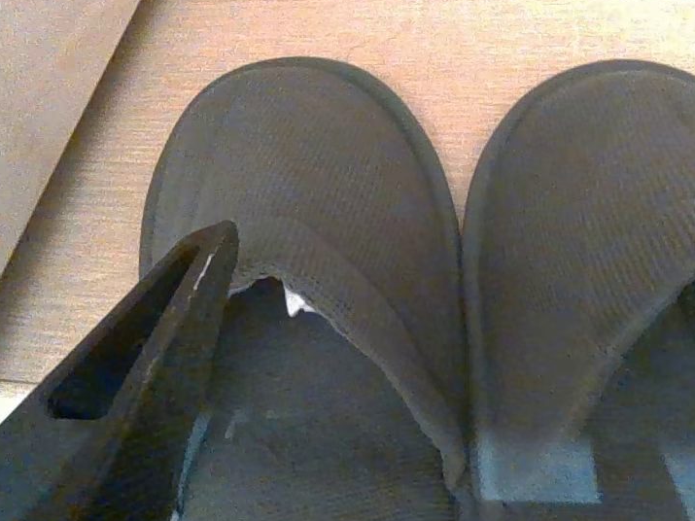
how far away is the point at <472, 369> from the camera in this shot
0.175 meters

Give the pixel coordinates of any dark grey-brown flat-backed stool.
This photo doesn't show any dark grey-brown flat-backed stool.

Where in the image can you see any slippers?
<462, 238>

